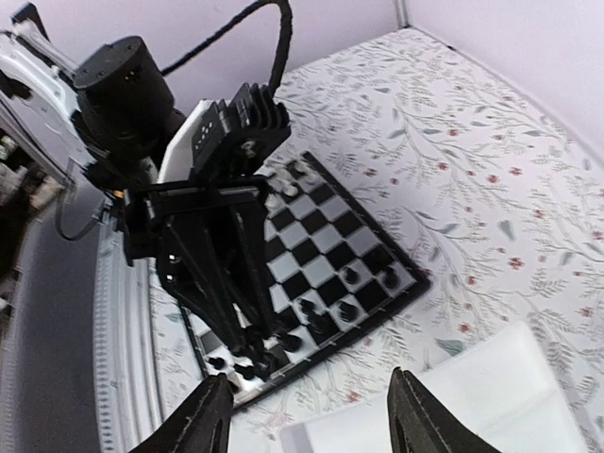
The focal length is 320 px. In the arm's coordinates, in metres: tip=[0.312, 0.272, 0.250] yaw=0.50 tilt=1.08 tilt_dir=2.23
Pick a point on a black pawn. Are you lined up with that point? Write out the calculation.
Black pawn: at (349, 311)
Where the gripper would land if lowered vertically: (380, 408)
Gap right in the picture ≈ -0.021 m
Gap up in the picture ≈ 0.105 m
Picture right, in the arm's axes = (cos(yaw), sin(yaw)) = (cos(0.50), sin(0.50)) = (0.878, 0.479)
Picture up, in the arm's axes = (-sin(yaw), cos(yaw)) = (-0.479, 0.878)
Move = gap right × picture right + gap up × picture up = -0.021 × (0.878, 0.479) + 0.105 × (-0.479, 0.878) = (-0.069, 0.082) m
Target = tip + move = (0.312, 0.272) + (-0.069, 0.082) = (0.243, 0.354) m
Length of the move = √((-0.069)² + 0.082²) = 0.107 m
Lined up (within 0.02 m)? 0.107 ≥ 0.02, so no
